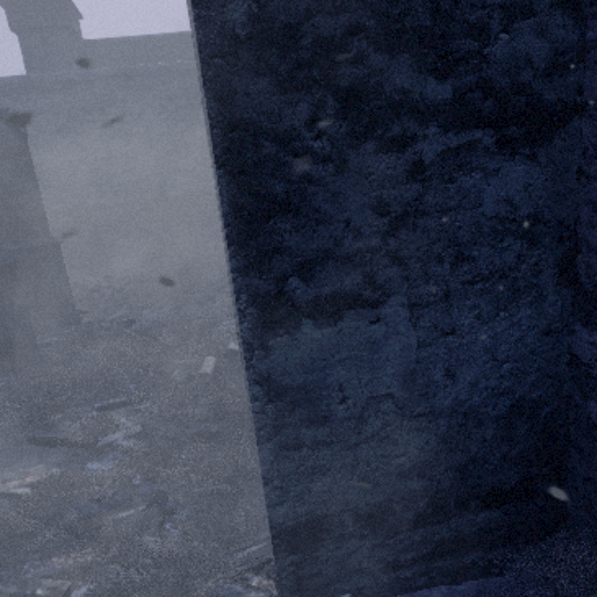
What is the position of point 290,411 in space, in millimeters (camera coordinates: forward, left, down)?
(3653, 56, 813)

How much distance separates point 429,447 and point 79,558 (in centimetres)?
347

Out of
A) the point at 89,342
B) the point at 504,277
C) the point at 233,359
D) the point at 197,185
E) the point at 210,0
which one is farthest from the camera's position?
the point at 197,185

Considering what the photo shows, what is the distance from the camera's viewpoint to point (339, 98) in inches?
130

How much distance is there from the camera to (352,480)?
12.6 feet

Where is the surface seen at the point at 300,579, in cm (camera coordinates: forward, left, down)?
(394, -1, 222)

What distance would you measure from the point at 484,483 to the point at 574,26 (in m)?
3.24

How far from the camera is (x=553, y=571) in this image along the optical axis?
3826mm

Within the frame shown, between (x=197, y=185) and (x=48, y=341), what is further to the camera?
(x=197, y=185)

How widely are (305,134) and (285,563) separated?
3105 millimetres

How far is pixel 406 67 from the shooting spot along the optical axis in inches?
132

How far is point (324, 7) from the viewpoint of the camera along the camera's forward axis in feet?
10.5

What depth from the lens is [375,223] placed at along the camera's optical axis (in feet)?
11.5

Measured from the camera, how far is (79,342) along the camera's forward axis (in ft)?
38.0

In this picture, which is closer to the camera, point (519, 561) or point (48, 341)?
point (519, 561)

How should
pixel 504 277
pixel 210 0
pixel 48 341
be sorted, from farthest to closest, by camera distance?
1. pixel 48 341
2. pixel 504 277
3. pixel 210 0

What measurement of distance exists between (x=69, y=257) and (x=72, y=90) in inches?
363

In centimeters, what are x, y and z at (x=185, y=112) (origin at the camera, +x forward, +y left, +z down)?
(2553, 529, -862)

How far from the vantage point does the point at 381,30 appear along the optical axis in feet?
10.8

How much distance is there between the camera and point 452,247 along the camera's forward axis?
11.8ft

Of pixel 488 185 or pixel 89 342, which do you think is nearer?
pixel 488 185

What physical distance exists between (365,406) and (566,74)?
101 inches

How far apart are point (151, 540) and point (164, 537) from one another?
30 cm
